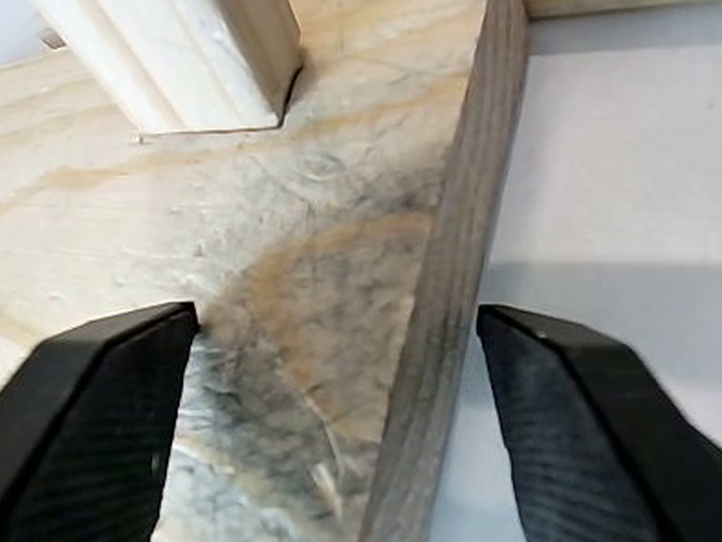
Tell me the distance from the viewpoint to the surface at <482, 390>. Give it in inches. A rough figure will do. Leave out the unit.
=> 4
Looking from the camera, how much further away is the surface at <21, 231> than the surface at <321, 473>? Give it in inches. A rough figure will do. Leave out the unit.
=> 2
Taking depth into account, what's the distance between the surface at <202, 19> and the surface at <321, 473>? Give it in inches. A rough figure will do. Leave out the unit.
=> 3
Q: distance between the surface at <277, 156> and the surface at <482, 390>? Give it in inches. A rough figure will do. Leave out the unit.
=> 2
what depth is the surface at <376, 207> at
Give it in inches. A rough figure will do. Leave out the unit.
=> 4
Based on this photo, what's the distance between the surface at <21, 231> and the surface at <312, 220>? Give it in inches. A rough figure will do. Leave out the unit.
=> 3
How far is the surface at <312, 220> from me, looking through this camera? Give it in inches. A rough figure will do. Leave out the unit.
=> 4
